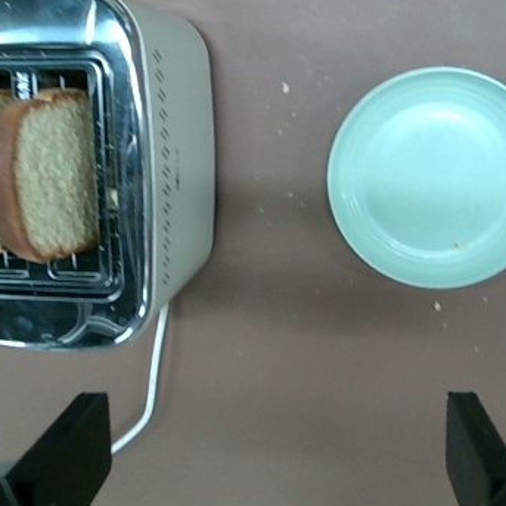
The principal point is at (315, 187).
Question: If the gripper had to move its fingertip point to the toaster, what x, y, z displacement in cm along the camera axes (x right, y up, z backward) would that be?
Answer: [-17.0, 15.9, -19.0]

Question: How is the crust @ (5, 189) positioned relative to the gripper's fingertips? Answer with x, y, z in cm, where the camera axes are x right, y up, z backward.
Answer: [-16.8, 6.1, -16.1]

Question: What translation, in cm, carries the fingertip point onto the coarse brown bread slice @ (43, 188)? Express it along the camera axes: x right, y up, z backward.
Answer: [-15.6, 6.2, -18.4]

